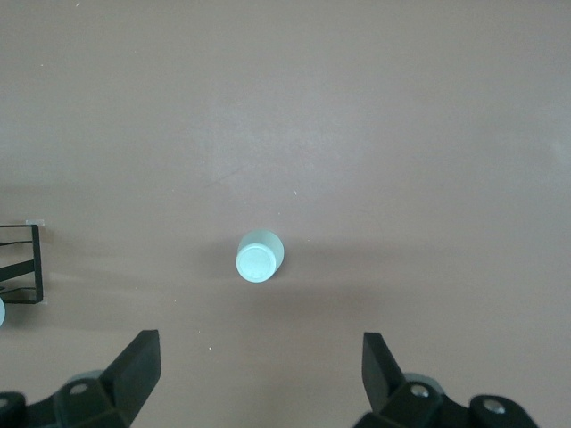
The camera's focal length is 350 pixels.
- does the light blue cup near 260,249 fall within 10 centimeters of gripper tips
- no
